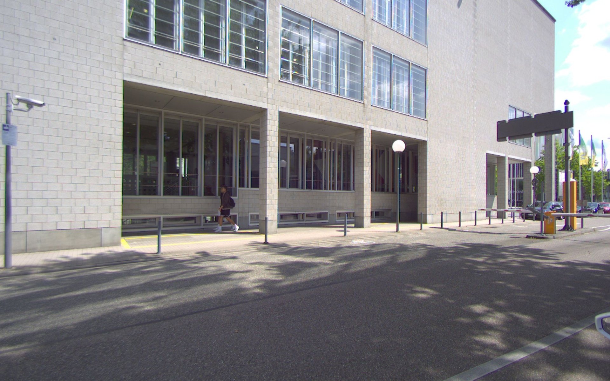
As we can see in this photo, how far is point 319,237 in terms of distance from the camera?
10.8 metres

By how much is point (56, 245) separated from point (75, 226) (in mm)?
622

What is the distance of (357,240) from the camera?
1017 cm

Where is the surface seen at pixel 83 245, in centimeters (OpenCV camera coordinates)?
(-582, 132, 813)

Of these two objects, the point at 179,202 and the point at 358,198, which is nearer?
the point at 179,202

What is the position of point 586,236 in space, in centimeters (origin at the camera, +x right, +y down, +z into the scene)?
(1063, 158, 1189)

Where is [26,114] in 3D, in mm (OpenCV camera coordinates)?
(-7180, -1917, 7990)

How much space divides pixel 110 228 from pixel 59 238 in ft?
3.83

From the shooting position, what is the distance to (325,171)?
1767 cm

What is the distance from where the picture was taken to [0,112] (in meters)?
7.71

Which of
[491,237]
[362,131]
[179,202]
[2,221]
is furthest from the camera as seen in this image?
[362,131]

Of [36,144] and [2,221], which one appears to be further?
[36,144]

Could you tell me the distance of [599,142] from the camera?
44.7m

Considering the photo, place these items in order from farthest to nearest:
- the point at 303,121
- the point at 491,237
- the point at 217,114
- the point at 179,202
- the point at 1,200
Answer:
the point at 303,121 > the point at 217,114 > the point at 179,202 > the point at 491,237 > the point at 1,200

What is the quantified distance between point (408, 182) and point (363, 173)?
7894 millimetres

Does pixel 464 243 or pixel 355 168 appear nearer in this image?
pixel 464 243

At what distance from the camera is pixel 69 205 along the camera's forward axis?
8545mm

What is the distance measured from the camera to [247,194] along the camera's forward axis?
14.6 metres

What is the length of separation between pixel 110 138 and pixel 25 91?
2481 mm

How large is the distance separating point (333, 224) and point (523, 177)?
23343 mm

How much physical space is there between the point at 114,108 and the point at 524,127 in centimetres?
1772

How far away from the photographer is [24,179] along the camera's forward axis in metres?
7.99

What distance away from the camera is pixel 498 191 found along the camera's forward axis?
25.3 meters
